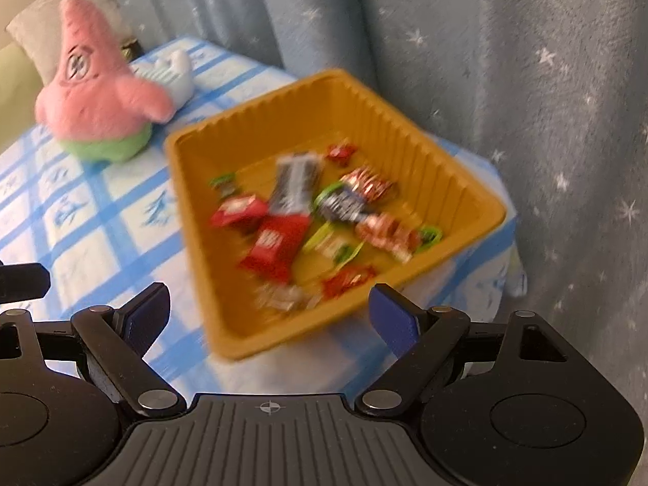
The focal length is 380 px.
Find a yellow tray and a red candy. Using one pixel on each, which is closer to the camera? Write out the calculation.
Yellow tray: at (325, 108), depth ≈ 42.4 cm
Red candy: at (280, 239), depth ≈ 31.3 cm
Comparison: 31.3 < 42.4
Answer: red candy
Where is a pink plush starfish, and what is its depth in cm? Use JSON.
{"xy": [95, 98], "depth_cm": 44.2}
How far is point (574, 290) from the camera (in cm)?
41.4
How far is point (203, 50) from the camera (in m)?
0.741
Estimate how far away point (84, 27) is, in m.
0.418
